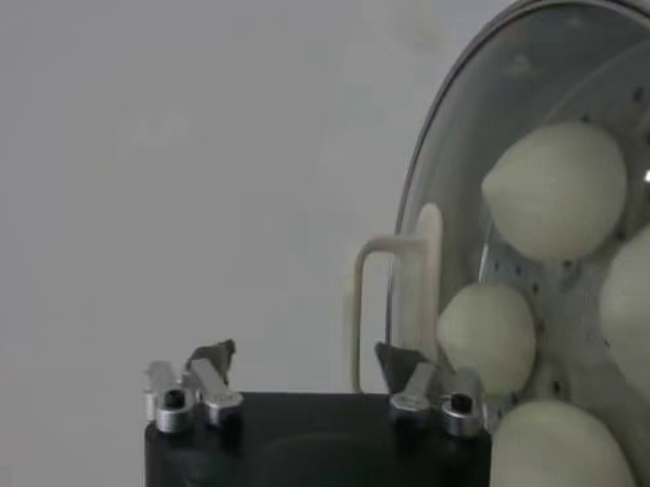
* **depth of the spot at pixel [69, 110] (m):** 0.52
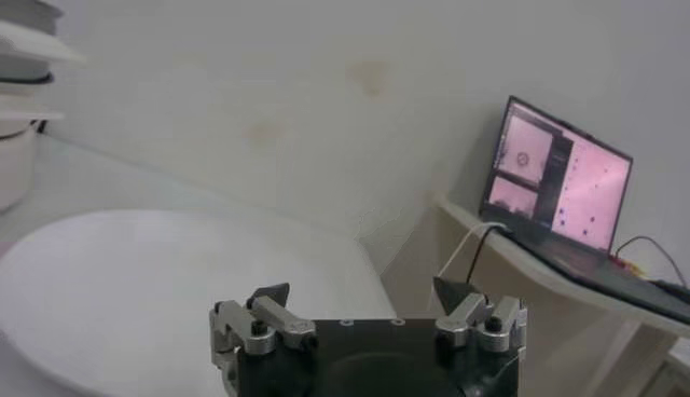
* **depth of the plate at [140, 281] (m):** 0.37
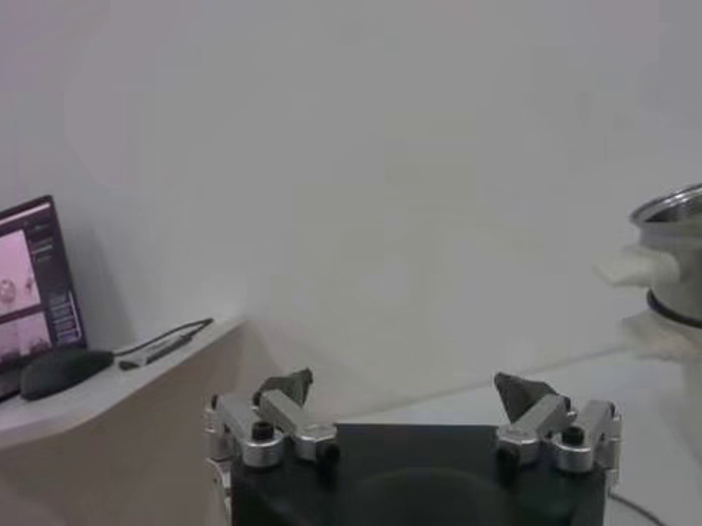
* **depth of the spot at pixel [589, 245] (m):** 0.63
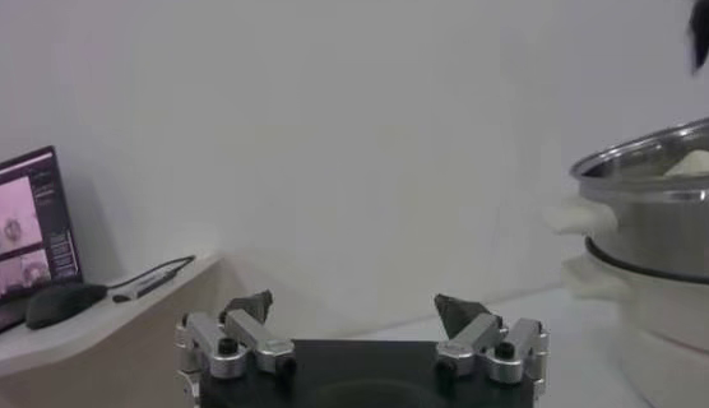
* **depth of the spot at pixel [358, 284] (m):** 0.72
